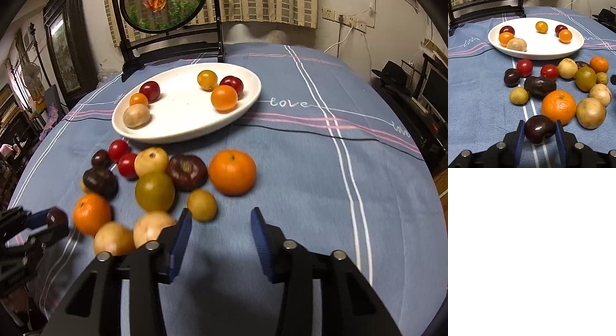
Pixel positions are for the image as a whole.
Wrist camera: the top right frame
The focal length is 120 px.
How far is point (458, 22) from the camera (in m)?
0.385
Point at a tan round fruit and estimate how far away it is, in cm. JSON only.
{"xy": [590, 112], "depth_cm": 14.2}
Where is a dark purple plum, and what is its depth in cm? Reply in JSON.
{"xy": [540, 131], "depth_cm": 10.7}
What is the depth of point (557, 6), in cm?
103.6
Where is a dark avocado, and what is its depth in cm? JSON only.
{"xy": [540, 85], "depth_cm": 16.0}
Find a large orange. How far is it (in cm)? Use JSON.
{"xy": [559, 107], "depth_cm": 13.7}
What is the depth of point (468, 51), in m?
0.262
